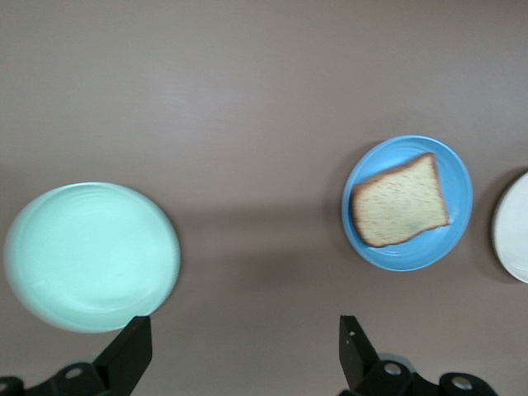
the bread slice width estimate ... 13.6 cm
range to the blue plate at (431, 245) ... 48.1 cm
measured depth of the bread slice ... 45.3 cm
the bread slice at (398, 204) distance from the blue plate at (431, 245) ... 9.3 cm
